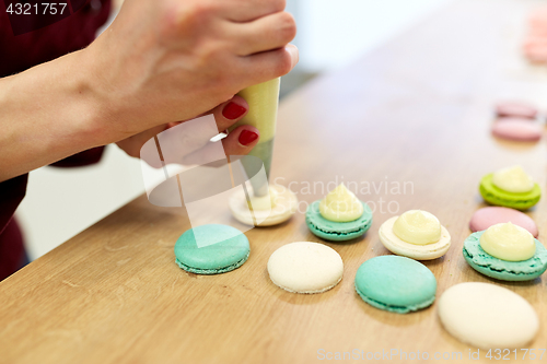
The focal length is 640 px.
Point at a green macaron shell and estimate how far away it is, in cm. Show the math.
Location: (396, 284)
Edge pixels: (356, 277), (435, 291)
Apparent size = sqrt((435 - 356)^2 + (291 - 277)^2) = 80 px
Actual size ≈ 4.2 cm
Distance = focal length * actual size / apparent size = 640 * 4.2 / 80 = 33.6 cm
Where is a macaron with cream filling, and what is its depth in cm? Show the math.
Location: (415, 235)
Edge pixels: (380, 230), (450, 241)
Apparent size = sqrt((450 - 380)^2 + (241 - 230)^2) = 71 px
Actual size ≈ 4.1 cm
Distance = focal length * actual size / apparent size = 640 * 4.1 / 71 = 37.0 cm
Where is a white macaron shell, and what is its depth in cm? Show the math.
Location: (488, 316)
Edge pixels: (438, 303), (537, 329)
Apparent size = sqrt((537 - 438)^2 + (329 - 303)^2) = 102 px
Actual size ≈ 5.1 cm
Distance = focal length * actual size / apparent size = 640 * 5.1 / 102 = 32.0 cm
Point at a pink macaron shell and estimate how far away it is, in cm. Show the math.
Location: (501, 216)
Edge pixels: (472, 216), (535, 223)
Apparent size = sqrt((535 - 472)^2 + (223 - 216)^2) = 63 px
Actual size ≈ 3.9 cm
Distance = focal length * actual size / apparent size = 640 * 3.9 / 63 = 39.6 cm
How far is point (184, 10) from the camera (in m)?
0.30
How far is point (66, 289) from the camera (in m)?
0.35
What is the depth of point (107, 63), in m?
0.32
